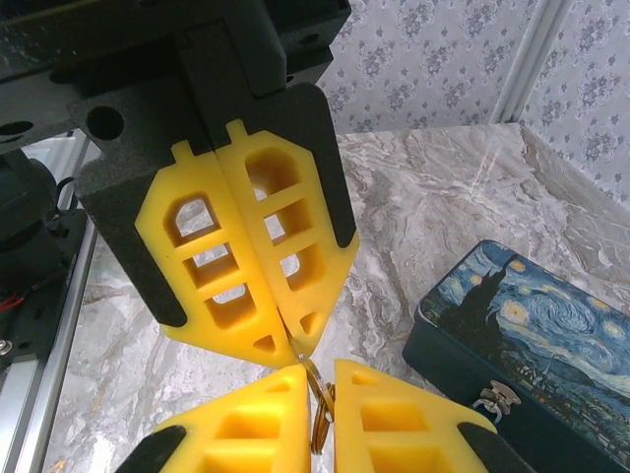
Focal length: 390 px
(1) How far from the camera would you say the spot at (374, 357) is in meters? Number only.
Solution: 0.360
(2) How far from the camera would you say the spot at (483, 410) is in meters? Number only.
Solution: 0.302
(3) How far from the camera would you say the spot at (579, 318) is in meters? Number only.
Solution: 0.311
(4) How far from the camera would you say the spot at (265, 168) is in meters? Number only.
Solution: 0.090
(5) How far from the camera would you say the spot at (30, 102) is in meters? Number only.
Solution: 0.070
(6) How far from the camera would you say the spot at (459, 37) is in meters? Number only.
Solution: 0.658
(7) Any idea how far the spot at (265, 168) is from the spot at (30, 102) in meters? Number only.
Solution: 0.046
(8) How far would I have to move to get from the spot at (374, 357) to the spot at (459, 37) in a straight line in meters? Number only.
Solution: 0.577
